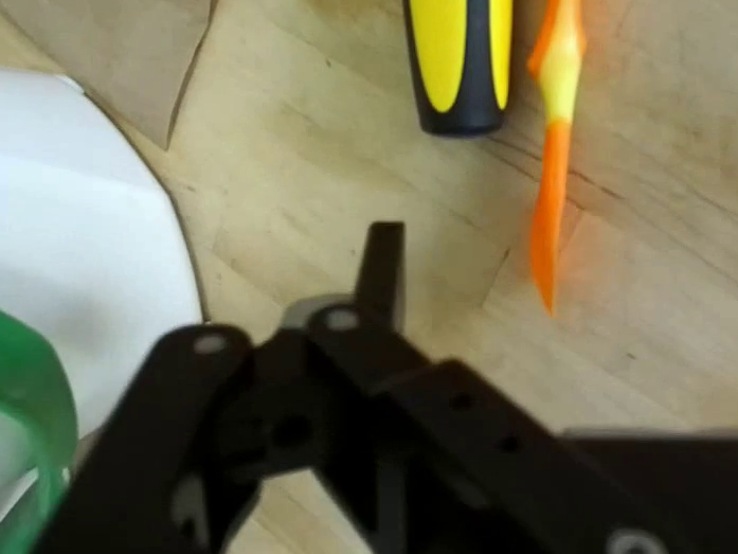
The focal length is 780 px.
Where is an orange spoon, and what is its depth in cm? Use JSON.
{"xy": [552, 79], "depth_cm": 20.6}
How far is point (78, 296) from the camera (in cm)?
25.3
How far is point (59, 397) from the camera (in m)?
0.212
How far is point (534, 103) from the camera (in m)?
0.222
